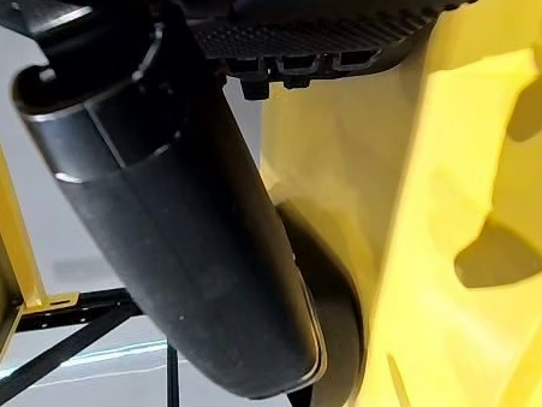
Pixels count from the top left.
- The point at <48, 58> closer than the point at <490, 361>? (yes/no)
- Yes
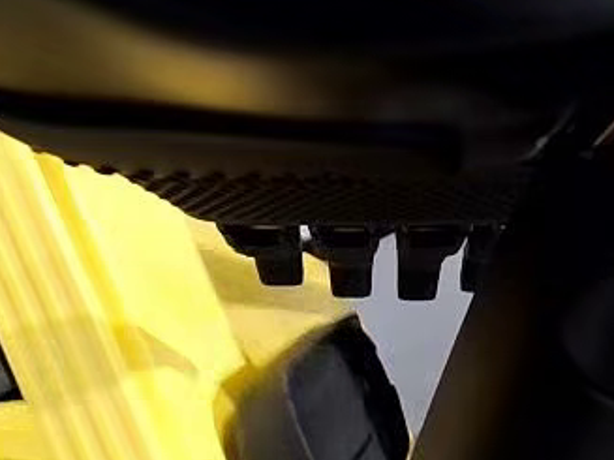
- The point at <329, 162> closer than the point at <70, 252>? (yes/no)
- Yes
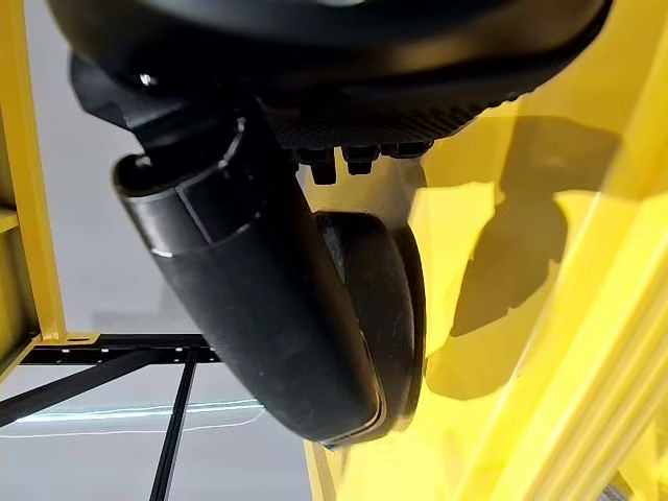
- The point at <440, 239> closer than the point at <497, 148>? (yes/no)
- No
